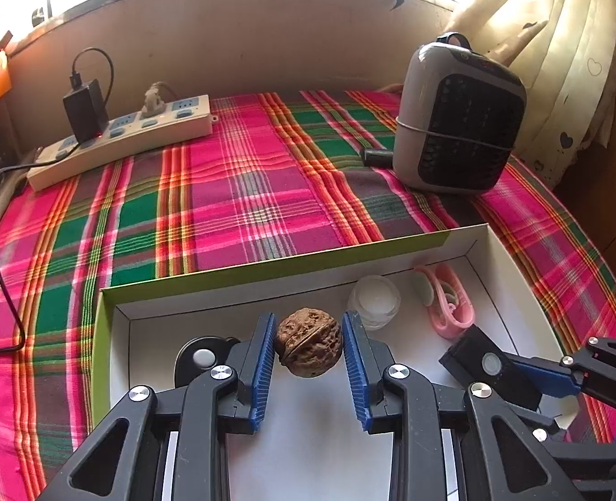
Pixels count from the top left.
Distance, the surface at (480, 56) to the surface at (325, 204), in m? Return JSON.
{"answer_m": 0.179}
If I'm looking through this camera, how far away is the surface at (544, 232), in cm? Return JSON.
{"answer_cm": 22.1}
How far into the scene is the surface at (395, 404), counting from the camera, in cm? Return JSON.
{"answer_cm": 6.8}
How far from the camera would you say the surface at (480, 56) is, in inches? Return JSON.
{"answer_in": 5.6}
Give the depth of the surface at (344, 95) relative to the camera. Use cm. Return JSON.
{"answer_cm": 37.9}
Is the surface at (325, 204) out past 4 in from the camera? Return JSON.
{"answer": true}
